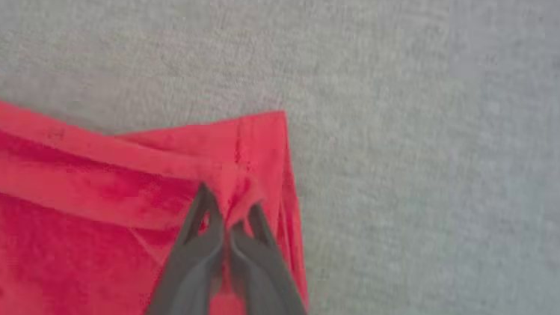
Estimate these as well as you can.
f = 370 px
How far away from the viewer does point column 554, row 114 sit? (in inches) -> about 6.4in
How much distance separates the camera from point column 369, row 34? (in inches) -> about 6.5in
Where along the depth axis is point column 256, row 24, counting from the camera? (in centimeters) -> about 16.4cm
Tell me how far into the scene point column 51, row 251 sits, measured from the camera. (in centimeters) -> about 14.1cm
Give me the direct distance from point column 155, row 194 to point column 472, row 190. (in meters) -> about 0.122m
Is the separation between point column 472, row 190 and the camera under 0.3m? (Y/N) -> Y
